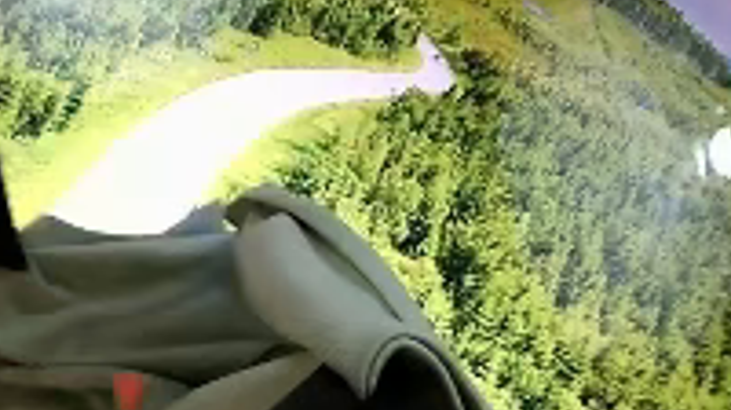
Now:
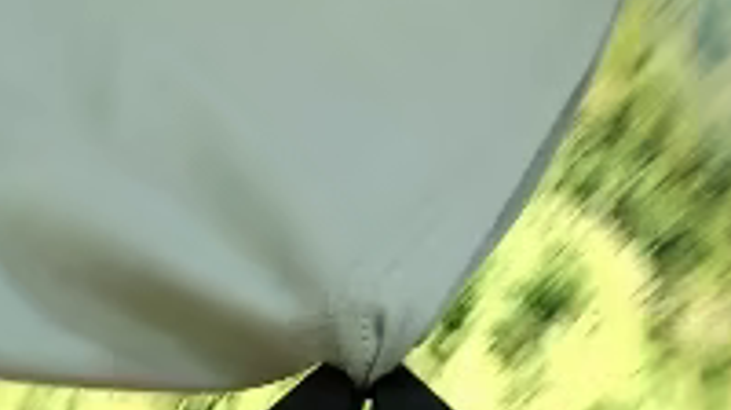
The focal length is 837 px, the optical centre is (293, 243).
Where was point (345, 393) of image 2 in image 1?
on the gripper
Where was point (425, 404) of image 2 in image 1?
on the gripper
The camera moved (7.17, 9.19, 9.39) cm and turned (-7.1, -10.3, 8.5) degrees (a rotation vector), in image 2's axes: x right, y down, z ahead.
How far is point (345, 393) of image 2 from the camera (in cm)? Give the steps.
In image 1: it moves with the camera, so can't triangulate
Estimated depth: about 13.9 cm
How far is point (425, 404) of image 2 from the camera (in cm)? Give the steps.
In image 1: it moves with the camera, so can't triangulate
Estimated depth: about 13.5 cm
